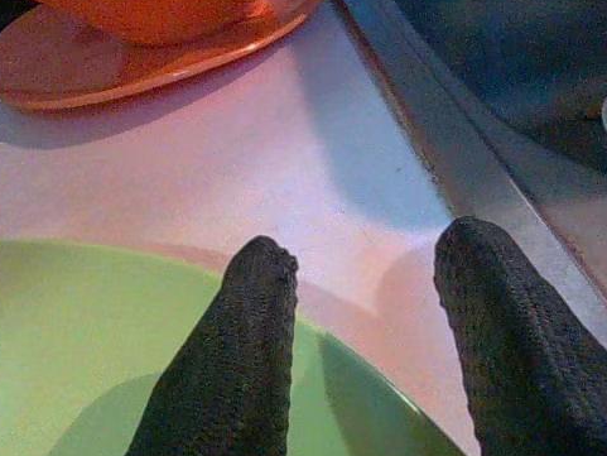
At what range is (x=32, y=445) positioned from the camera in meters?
0.120

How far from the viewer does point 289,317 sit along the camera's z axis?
0.090 m

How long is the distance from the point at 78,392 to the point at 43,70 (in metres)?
0.230

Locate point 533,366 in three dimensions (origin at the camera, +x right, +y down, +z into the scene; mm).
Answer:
(29, 18, 64)

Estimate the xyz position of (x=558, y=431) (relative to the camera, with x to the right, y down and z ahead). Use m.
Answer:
(0.030, 0.024, 0.059)

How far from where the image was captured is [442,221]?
0.156m

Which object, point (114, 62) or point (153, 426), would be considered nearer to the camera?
point (153, 426)

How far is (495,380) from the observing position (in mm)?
73

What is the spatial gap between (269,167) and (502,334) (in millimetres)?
140

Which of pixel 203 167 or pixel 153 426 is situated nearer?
pixel 153 426

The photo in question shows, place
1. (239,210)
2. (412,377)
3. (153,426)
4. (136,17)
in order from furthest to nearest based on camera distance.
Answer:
1. (136,17)
2. (239,210)
3. (412,377)
4. (153,426)

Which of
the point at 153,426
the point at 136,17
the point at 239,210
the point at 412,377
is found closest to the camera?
the point at 153,426

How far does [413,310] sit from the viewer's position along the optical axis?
0.440ft

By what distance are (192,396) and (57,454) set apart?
7.4 cm

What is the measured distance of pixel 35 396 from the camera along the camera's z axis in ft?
0.421

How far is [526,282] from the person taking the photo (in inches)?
2.96

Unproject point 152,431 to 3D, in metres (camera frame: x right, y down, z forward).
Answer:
(-0.018, 0.024, 0.062)

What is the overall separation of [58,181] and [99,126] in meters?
0.040

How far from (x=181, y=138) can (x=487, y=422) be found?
0.616ft

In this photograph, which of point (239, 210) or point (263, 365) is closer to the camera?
point (263, 365)

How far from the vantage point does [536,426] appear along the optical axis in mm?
62

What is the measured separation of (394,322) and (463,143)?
0.081 m

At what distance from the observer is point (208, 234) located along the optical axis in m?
0.178
